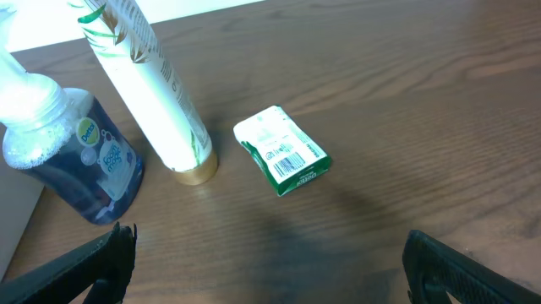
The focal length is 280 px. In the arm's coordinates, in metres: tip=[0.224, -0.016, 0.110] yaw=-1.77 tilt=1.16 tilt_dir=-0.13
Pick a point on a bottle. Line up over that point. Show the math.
Bottle: pixel (64, 146)
Where the gripper would land: below the picture
Offset right in the picture ≈ -0.154 m
Offset up in the picture ≈ 0.094 m
Picture right, in the arm's axes = (cos(yaw), sin(yaw)) = (cos(-1.77), sin(-1.77)) = (-0.198, -0.980)
Picture up, in the arm's axes = (-sin(yaw), cos(yaw)) = (0.980, -0.198)
Move = offset right · picture right + offset up · picture up = -0.154 · (-0.198, -0.980) + 0.094 · (0.980, -0.198) = (0.123, 0.132) m
Target = tip + move = (0.224, -0.016) + (0.123, 0.132) = (0.347, 0.116) m
Distance to move = √(0.123² + 0.132²) = 0.180 m
Lined up to begin with (within 0.02 m)? 0.180 ≥ 0.02, so no
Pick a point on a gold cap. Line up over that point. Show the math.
Gold cap: pixel (194, 176)
Where the gripper would land: below the picture
Offset right in the picture ≈ -0.087 m
Offset up in the picture ≈ 0.115 m
Picture right, in the arm's axes = (cos(yaw), sin(yaw)) = (cos(-1.77), sin(-1.77)) = (-0.198, -0.980)
Picture up, in the arm's axes = (-sin(yaw), cos(yaw)) = (0.980, -0.198)
Move = offset right · picture right + offset up · picture up = -0.087 · (-0.198, -0.980) + 0.115 · (0.980, -0.198) = (0.130, 0.062) m
Target = tip + move = (0.224, -0.016) + (0.130, 0.062) = (0.354, 0.046) m
Distance to move = √(0.130² + 0.062²) = 0.144 m
Lined up to begin with (within 0.02 m)? 0.144 ≥ 0.02, so no
